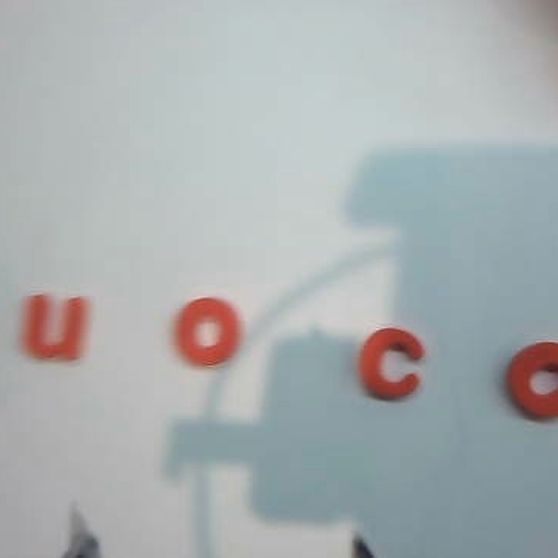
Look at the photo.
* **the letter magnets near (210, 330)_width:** 2.5 centimeters
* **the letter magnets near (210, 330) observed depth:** 26.0 centimeters
